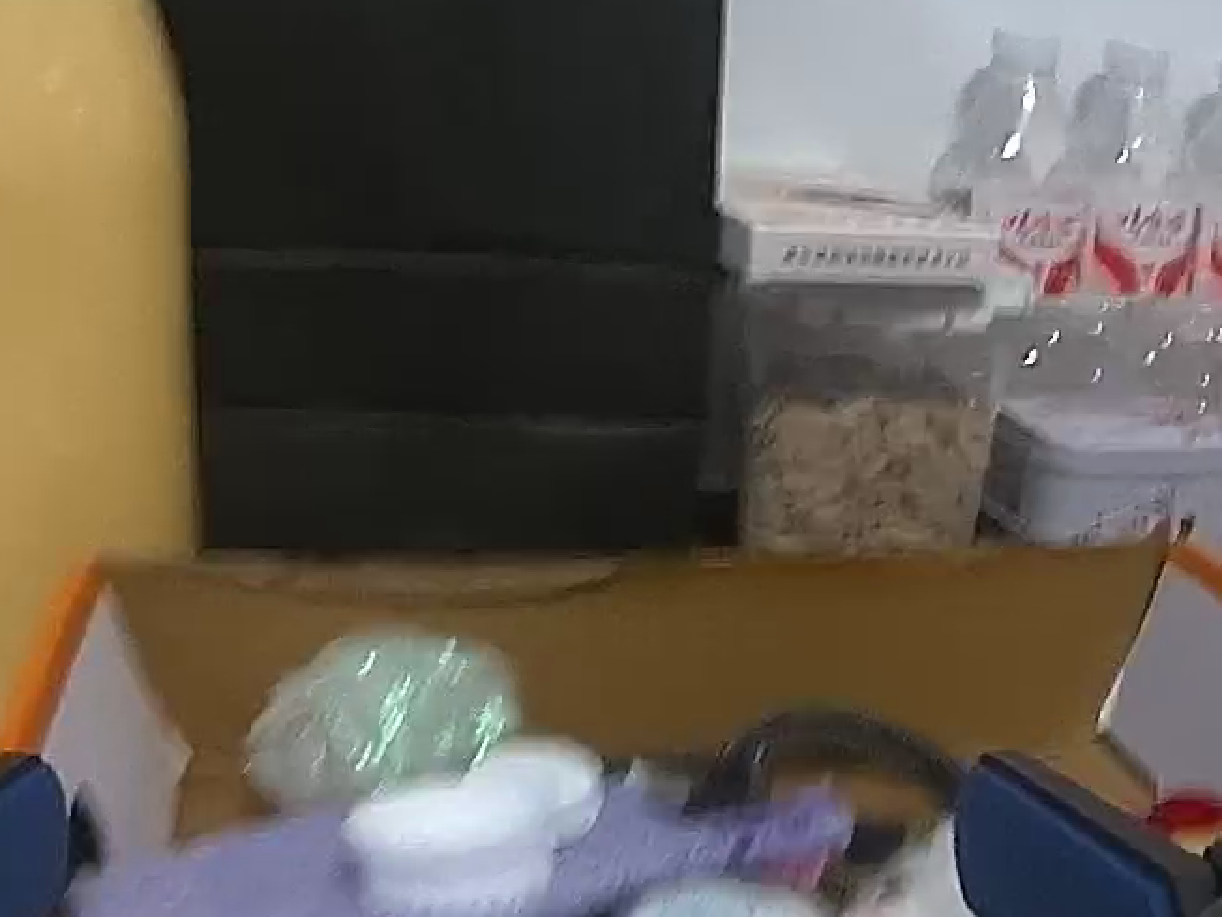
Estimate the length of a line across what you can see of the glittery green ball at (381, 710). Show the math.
Physical size: about 7.0 cm
Edge pixels: (243, 744), (515, 678)
Size in pixels = sqrt((515 - 243)^2 + (744 - 678)^2) = 280 px
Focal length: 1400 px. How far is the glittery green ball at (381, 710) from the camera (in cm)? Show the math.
Depth = focal length * physical size / size in pixels = 1400 * 7.0 / 280 = 35.0 cm
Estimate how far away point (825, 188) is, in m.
0.571
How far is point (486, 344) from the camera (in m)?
0.527
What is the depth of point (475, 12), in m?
0.498
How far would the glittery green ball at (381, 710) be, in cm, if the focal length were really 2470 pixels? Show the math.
Depth = focal length * physical size / size in pixels = 2470 * 7.0 / 280 = 61.8 cm
